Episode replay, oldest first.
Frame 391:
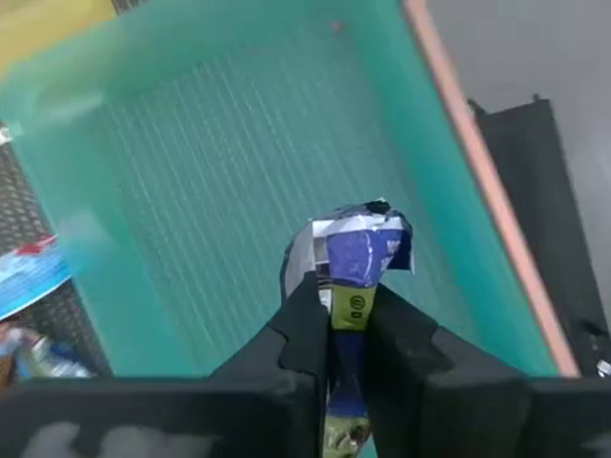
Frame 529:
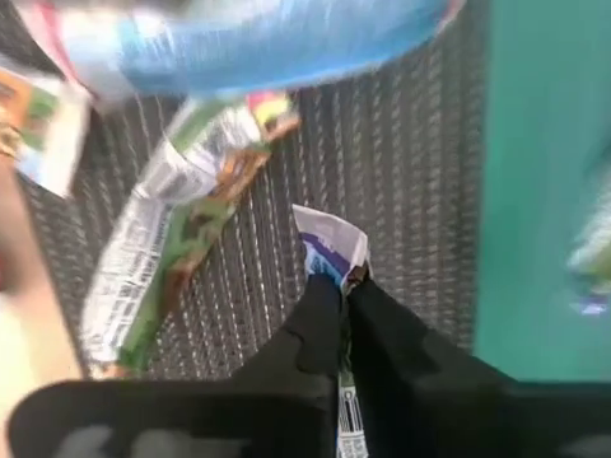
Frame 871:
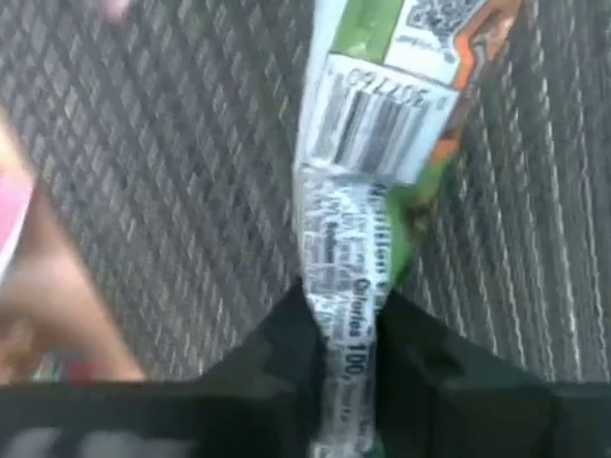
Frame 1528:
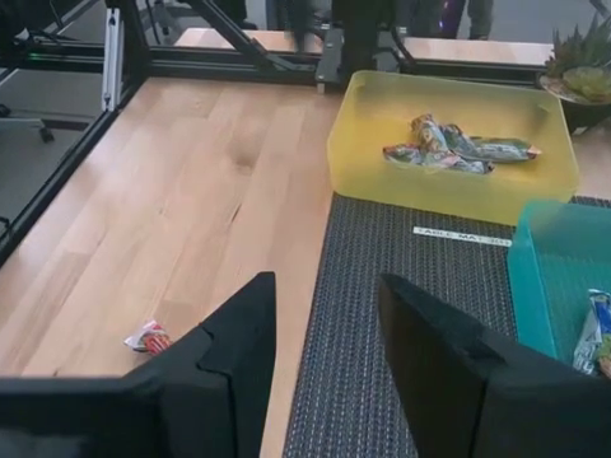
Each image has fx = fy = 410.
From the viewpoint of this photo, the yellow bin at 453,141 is 20.2 inches away.
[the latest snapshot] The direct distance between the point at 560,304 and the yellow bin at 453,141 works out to 8.8 inches.
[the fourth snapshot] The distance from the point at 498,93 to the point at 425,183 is 8.0 inches.
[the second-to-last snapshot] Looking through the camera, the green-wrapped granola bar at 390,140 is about 3.1 inches away.
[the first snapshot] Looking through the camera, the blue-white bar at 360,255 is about 3.3 inches away.
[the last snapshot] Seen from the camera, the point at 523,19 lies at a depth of 108.9 inches.
